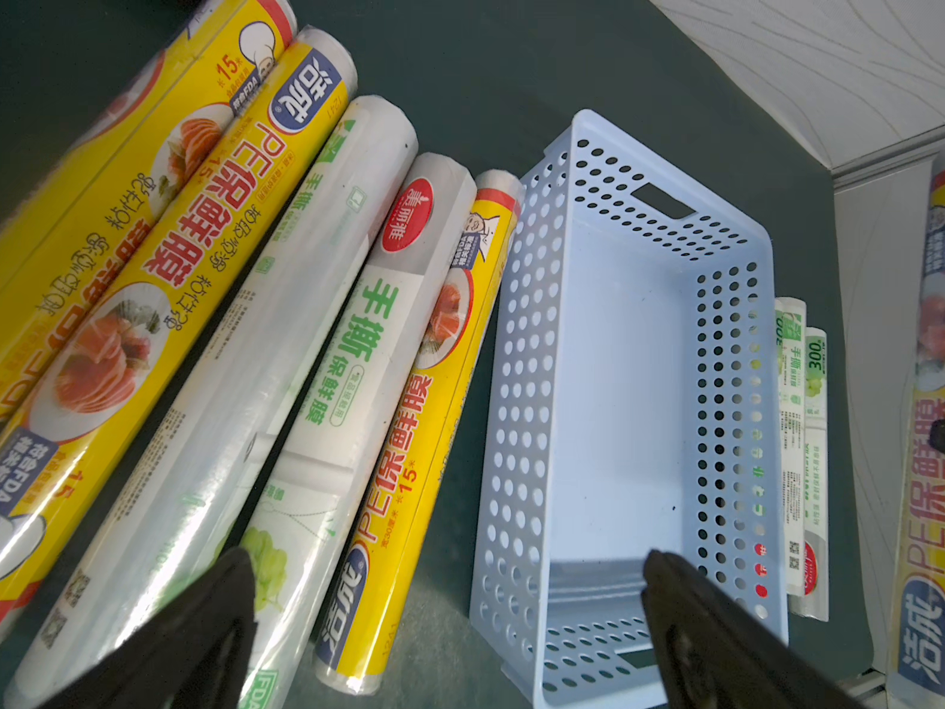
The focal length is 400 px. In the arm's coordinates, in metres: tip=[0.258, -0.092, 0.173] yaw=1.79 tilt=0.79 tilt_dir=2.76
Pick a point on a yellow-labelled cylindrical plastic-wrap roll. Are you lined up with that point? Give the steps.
Yellow-labelled cylindrical plastic-wrap roll: at (93, 347)
Spot straight below the gripper: (333, 492)
Gap right in the picture: about -0.099 m
Gap up in the picture: about 0.061 m
Picture right, in the arm's axes = (cos(yaw), sin(yaw)) = (cos(1.79), sin(1.79)) = (-0.217, 0.976)
Picture up, in the arm's axes = (-sin(yaw), cos(yaw)) = (-0.976, -0.217)
Move = gap right * picture right + gap up * picture up = -0.099 * (-0.217, 0.976) + 0.061 * (-0.976, -0.217) = (-0.038, -0.110) m
Target = tip + move = (0.258, -0.092) + (-0.038, -0.110) = (0.220, -0.202) m
Distance to move = sqrt((-0.038)^2 + (-0.110)^2) = 0.116 m
Lined up (within 0.02 m)? 0.116 >= 0.02, so no
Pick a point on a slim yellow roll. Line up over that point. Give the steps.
Slim yellow roll: at (420, 447)
Spot straight below the gripper: (333, 492)
Gap right in the picture: about 0.050 m
Gap up in the picture: about 0.018 m
Picture right, in the arm's axes = (cos(yaw), sin(yaw)) = (cos(1.79), sin(1.79)) = (-0.217, 0.976)
Picture up, in the arm's axes = (-sin(yaw), cos(yaw)) = (-0.976, -0.217)
Move = gap right * picture right + gap up * picture up = 0.050 * (-0.217, 0.976) + 0.018 * (-0.976, -0.217) = (-0.028, 0.045) m
Target = tip + move = (0.258, -0.092) + (-0.028, 0.045) = (0.230, -0.047) m
Distance to move = sqrt((-0.028)^2 + 0.045^2) = 0.053 m
Lined up to begin with (within 0.02 m)? 0.053 >= 0.02, so no
